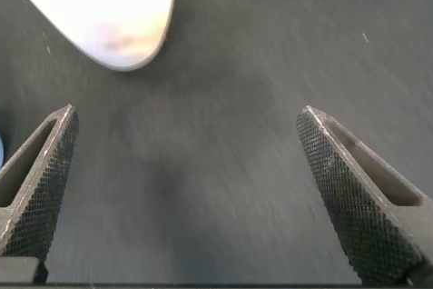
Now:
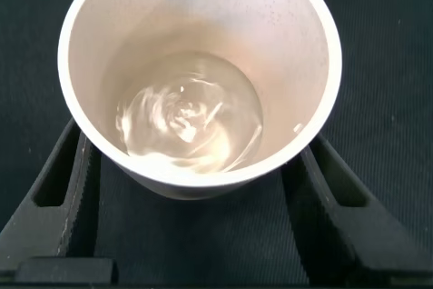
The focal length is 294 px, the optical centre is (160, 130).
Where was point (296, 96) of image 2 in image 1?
out of view
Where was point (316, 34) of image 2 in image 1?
out of view
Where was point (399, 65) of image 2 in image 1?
out of view
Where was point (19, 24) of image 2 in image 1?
out of view
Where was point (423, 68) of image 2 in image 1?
out of view
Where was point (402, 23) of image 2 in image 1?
out of view
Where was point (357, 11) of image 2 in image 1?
out of view
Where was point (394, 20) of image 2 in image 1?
out of view
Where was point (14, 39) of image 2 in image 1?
out of view
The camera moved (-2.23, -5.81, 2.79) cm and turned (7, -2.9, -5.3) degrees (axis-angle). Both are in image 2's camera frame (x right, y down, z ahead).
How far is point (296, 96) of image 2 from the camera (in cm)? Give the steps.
In image 1: out of view, so can't triangulate
Depth by eye ≈ 10.1 cm
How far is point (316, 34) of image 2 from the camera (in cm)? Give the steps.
In image 1: out of view, so can't triangulate
Depth by eye ≈ 8.8 cm
